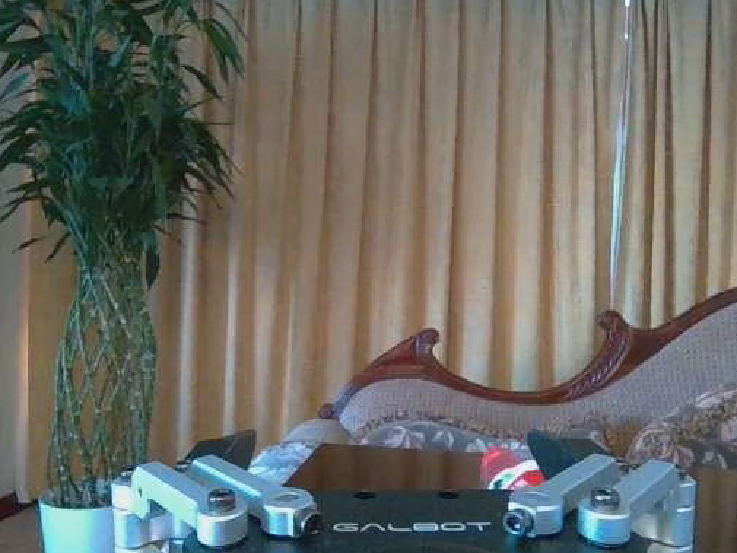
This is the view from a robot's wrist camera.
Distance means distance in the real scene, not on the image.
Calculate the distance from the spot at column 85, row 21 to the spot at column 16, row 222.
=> 1.08 m.
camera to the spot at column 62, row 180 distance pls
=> 1.72 m.
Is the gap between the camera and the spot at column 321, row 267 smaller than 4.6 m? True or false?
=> True.
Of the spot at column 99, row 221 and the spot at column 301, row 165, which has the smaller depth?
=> The spot at column 99, row 221.
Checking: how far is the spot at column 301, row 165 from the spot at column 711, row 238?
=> 1.66 m.
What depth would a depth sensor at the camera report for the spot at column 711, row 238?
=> 2.25 m.
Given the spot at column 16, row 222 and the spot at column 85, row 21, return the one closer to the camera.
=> The spot at column 85, row 21.
